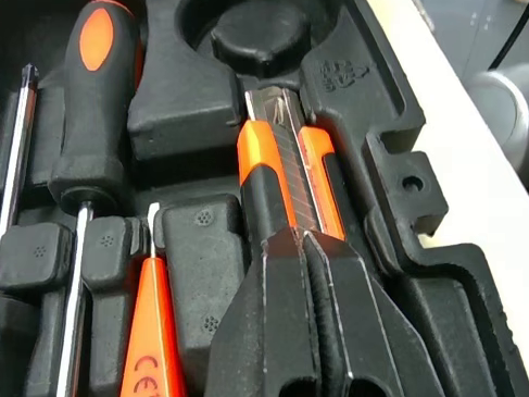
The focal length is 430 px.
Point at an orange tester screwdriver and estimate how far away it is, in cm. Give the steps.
Position in the image: (286, 154)
Opposite edges: (240, 171), (335, 160)
Size in the image = √((335 − 240)² + (171 − 160)²) = 96 px
Actual size ≈ 2.8 cm
Depth = focal length × actual size / size in the image = 430 × 2.8 / 96 = 12.5 cm
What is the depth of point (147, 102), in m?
0.138
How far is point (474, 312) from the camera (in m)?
0.099
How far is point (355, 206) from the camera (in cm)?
11.9
